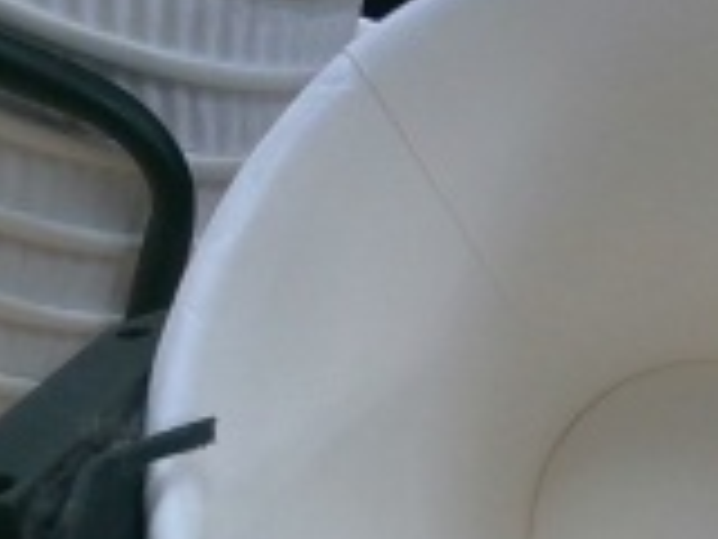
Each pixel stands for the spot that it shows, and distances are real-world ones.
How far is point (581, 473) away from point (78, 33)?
86 mm

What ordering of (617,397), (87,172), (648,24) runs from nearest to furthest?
(648,24), (617,397), (87,172)

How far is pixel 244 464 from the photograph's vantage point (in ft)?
0.27

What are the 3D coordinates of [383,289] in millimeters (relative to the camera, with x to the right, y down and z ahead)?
(3, 2, 92)

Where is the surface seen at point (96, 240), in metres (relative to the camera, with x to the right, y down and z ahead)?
(-0.037, -0.004, 0.155)

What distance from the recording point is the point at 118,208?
15.4 cm

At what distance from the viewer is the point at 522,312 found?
105 mm

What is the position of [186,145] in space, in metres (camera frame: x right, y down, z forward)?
(-0.024, -0.017, 0.153)

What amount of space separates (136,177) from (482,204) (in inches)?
2.85

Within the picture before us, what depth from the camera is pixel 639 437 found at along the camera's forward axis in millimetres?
125

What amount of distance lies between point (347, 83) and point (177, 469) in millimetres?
34

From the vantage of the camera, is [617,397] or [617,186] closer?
[617,186]

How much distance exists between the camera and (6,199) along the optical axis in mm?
152

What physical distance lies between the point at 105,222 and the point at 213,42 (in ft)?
0.10

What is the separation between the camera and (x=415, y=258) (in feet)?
0.30

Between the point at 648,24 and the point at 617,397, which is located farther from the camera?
the point at 617,397

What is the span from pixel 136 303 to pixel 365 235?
7.5 centimetres

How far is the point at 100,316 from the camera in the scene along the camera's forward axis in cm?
16.2

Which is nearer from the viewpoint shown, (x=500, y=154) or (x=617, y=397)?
(x=500, y=154)

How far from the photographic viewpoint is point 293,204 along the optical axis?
83 millimetres

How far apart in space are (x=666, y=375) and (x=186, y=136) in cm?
7.7

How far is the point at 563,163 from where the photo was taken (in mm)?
92

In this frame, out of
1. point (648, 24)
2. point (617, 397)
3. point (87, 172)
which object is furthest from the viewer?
point (87, 172)
